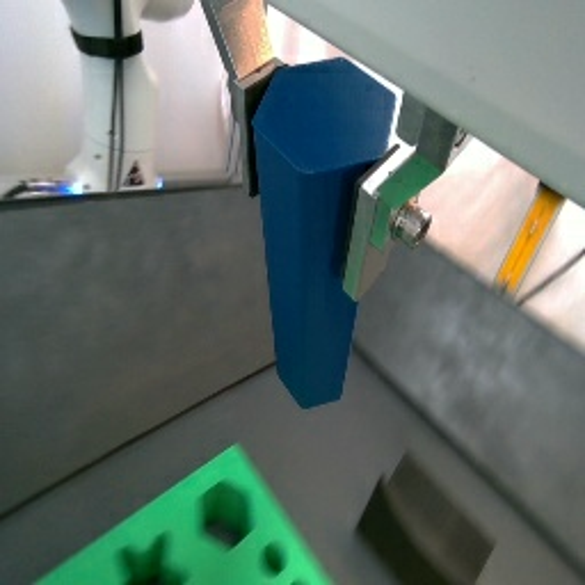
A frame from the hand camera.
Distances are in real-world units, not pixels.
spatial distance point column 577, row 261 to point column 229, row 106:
35.1 inches
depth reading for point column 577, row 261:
23.2 inches
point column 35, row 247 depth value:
13.9 inches
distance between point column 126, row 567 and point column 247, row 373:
9.9 inches
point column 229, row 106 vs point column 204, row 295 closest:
point column 204, row 295
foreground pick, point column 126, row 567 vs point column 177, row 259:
point column 126, row 567
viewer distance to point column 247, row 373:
20.4 inches
